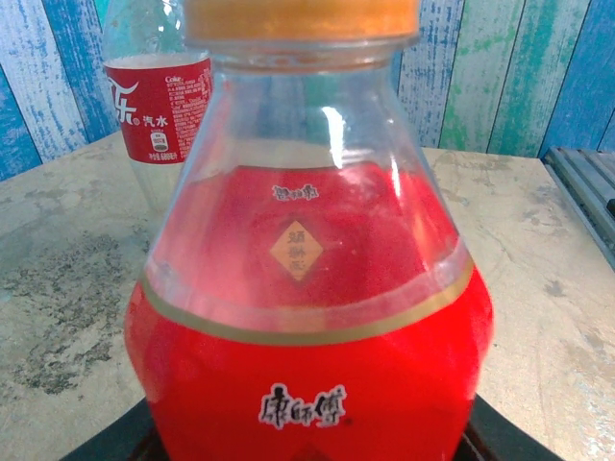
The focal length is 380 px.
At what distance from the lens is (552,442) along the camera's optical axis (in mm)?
204

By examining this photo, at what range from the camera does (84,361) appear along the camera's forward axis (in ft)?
0.81

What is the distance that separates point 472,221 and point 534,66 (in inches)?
12.85

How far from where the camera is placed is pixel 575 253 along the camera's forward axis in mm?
357

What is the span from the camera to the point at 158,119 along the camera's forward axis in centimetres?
24.8

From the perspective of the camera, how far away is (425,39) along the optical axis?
58.2 cm

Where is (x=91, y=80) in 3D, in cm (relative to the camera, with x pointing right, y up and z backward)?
(-36.5, 25.3, -62.3)

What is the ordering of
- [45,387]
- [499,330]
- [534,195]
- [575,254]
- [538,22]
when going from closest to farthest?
[45,387] → [499,330] → [575,254] → [534,195] → [538,22]

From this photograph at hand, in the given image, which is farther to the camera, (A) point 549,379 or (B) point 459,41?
(B) point 459,41

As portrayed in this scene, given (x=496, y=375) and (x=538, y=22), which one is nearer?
(x=496, y=375)

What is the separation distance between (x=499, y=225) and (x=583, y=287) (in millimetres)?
107

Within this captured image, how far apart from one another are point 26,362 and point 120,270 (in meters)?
0.10

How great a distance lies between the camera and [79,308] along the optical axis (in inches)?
11.42

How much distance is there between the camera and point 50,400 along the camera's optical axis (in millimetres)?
223

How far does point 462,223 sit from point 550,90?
1.105 feet

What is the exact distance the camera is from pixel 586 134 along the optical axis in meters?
0.59

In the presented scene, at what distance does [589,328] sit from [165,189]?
333 mm

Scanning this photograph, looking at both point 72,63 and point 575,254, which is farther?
point 72,63

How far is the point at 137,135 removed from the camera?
0.26 m

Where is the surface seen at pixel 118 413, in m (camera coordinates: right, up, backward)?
(-0.111, -0.107, -0.217)

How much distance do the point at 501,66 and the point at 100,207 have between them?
1.965 ft

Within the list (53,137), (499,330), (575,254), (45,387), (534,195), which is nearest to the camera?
(45,387)

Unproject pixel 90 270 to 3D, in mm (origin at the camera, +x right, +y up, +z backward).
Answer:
(-194, -35, -331)
